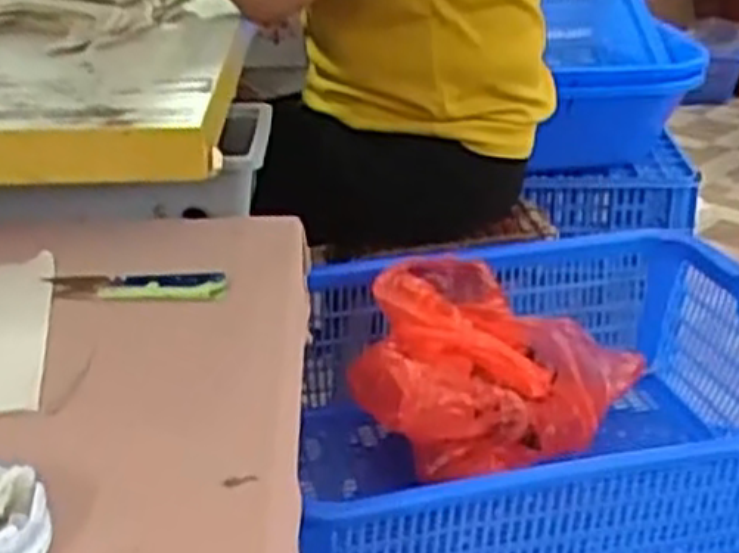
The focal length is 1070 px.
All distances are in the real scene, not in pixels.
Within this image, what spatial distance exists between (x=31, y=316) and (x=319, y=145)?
0.586 metres

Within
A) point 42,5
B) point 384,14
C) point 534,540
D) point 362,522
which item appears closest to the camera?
point 362,522

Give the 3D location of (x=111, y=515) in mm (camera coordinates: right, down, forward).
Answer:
(-118, 109, 482)

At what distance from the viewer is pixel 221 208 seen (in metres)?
0.788

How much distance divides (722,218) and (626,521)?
6.204ft

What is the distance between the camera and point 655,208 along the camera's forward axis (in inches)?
72.09

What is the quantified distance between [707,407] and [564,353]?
215mm

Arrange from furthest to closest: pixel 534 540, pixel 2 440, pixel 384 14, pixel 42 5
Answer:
pixel 384 14 → pixel 42 5 → pixel 534 540 → pixel 2 440

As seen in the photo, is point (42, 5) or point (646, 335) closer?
point (42, 5)

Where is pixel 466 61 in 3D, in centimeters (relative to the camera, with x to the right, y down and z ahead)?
(9.9, -21.8, 109.1)

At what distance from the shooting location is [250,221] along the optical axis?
0.777 meters

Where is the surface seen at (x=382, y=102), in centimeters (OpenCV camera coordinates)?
(1.4, -18.0, 111.0)

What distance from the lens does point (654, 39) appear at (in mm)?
1764

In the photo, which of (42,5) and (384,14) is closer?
(42,5)

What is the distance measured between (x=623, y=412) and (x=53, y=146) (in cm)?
66.7

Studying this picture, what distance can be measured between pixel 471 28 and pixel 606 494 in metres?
0.501

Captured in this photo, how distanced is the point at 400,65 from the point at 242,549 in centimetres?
73.7

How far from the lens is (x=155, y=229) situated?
2.546ft

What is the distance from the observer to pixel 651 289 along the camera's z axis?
1.150 metres

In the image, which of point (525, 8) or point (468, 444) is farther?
point (525, 8)

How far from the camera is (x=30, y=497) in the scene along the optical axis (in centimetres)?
44.1

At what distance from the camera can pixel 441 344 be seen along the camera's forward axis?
0.986m

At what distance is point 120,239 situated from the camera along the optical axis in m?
0.761
